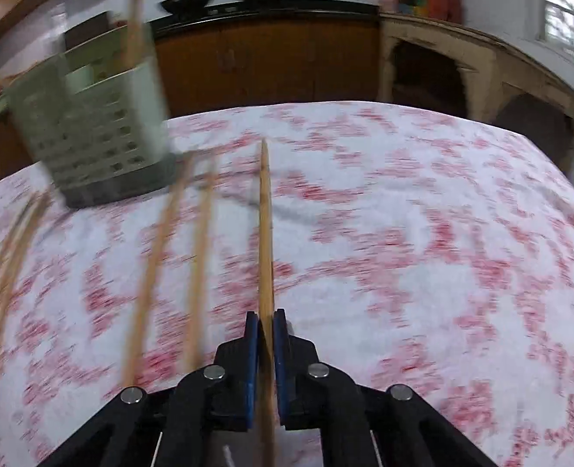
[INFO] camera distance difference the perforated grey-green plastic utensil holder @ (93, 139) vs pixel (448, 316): 3.2 centimeters.
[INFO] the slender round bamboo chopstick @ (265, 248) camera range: 16.4 centimeters.
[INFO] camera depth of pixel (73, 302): 13.3 centimeters.
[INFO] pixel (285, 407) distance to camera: 6.5 centimeters.
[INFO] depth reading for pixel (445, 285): 14.2 centimeters.
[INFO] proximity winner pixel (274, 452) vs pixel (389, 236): Pixel (274, 452).
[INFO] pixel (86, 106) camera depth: 13.9 centimeters.
